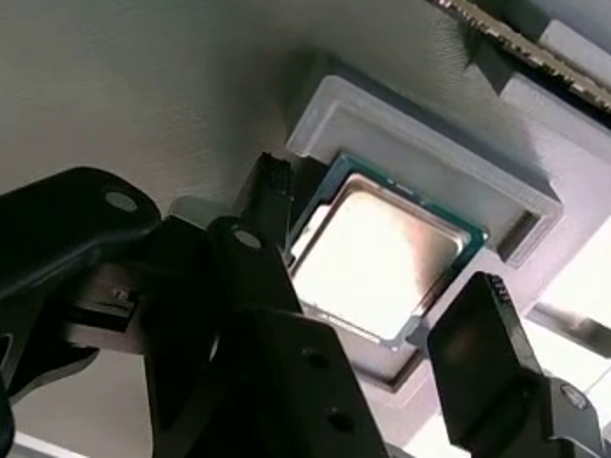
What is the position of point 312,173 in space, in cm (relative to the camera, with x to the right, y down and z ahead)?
(0.2, -1.2, 15.0)

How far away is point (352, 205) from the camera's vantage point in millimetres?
143

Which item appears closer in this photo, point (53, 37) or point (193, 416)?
point (193, 416)

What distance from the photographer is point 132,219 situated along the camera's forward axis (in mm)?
105

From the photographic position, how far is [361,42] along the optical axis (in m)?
0.141

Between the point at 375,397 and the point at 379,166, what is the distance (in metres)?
0.060

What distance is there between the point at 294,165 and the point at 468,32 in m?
0.044

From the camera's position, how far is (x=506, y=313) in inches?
5.36

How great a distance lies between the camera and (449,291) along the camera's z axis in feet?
0.534

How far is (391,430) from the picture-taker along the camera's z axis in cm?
19.1

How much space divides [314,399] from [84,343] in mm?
46

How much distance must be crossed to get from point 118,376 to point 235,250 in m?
0.091

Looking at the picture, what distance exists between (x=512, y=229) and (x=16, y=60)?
0.109 metres

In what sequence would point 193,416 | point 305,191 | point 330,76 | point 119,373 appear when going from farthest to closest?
point 119,373
point 305,191
point 330,76
point 193,416

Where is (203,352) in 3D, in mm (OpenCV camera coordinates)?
(-15, 18, 103)

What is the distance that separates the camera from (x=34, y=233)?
0.305ft

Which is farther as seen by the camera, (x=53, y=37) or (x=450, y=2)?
(x=53, y=37)

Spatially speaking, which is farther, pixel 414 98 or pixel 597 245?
pixel 597 245

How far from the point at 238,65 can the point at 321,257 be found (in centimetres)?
4.3

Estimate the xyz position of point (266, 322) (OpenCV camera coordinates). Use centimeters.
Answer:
(-0.5, 1.2, 9.1)

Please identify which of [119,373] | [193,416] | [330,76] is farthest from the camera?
[119,373]

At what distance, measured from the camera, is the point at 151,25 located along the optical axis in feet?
0.460

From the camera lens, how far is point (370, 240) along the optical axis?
147mm
